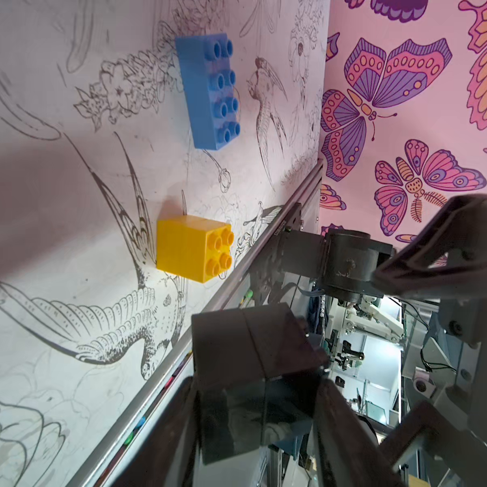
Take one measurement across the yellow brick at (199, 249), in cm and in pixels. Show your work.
Physical span ≈ 4.8 cm
Edge pixels: (157, 245), (229, 252)
Apparent span = sqrt((229 - 157)^2 + (252 - 245)^2) = 72 px
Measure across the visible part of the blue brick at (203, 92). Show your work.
Physical span ≈ 3.3 cm
Edge pixels: (185, 94), (232, 89)
Apparent span = sqrt((232 - 185)^2 + (94 - 89)^2) = 47 px
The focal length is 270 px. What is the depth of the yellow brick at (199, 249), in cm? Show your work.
Distance = focal length * physical span / apparent span = 270 * 4.8 / 72 = 18.0 cm
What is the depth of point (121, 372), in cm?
17.4
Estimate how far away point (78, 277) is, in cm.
13.5
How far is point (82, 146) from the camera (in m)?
0.13
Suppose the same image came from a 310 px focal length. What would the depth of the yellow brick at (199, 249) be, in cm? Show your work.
Distance = focal length * physical span / apparent span = 310 * 4.8 / 72 = 20.7 cm
